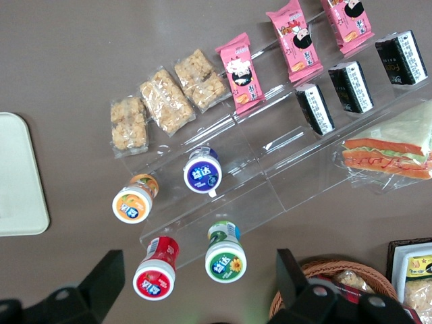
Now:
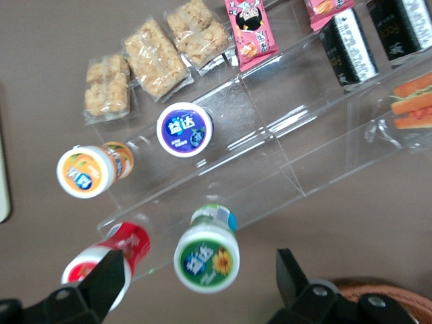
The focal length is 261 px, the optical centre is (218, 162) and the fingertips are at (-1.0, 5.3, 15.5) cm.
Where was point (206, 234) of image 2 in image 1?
[225, 249]
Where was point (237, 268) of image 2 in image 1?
[245, 267]
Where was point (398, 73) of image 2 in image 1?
[347, 129]
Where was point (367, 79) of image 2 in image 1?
[327, 132]
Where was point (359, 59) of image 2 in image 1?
[321, 119]
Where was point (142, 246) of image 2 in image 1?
[175, 253]
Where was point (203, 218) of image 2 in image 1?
[218, 233]
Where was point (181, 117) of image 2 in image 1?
[201, 167]
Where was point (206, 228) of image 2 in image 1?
[224, 245]
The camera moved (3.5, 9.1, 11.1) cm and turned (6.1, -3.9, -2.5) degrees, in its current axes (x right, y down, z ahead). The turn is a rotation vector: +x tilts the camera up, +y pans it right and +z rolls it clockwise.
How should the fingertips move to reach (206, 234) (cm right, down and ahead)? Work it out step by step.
Same point in image 1: (225, 249)
Lens distortion: small
Corrected for the turn = (225, 249) rotated by (-6.1, 3.9, 2.5) degrees = (239, 282)
Shift in y = 282 - 234 = 48 px
Pixels from centre = 282 - 162 = 120 px
Depth = (focal length * move down - pixels from centre * move ahead) / shift = (261 * 9.1 - 120 * 11.1) / 48 = (2375.1 - 1332) / 48 = 1043.1 / 48 = 21.7 cm
Right of the camera = (x - centre x) * depth / focal length = (206 - 218) * 21.7 / 261 = -1.0 cm
Down from the camera = (y - centre y) * depth / focal length = (234 - 162) * 21.7 / 261 = 6.0 cm
Offset = (right, down, depth) - fingertips = (-1.0, 6.0, 21.7) - (-1.0, 5.3, 15.5) = (0.0, 0.7, 6.2) cm
Would the fingertips close on that exact spot? no
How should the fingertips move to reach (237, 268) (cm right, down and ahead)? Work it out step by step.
Same point in image 1: (245, 267)
Lens distortion: small
Corrected for the turn = (245, 267) rotated by (-6.1, 3.9, 2.5) degrees = (259, 304)
Shift in y = 304 - 268 = 36 px
Pixels from centre = 304 - 162 = 142 px
Depth = (focal length * move down - pixels from centre * move ahead) / shift = (261 * 9.1 - 142 * 11.1) / 36 = (2375.1 - 1576.2) / 36 = 798.9 / 36 = 22.2 cm
Right of the camera = (x - centre x) * depth / focal length = (237 - 218) * 22.2 / 261 = 1.6 cm
Down from the camera = (y - centre y) * depth / focal length = (268 - 162) * 22.2 / 261 = 9.0 cm
Offset = (right, down, depth) - fingertips = (1.6, 9.0, 22.2) - (-1.0, 5.3, 15.5) = (2.6, 3.7, 6.7) cm
Would the fingertips close on that exact spot? no
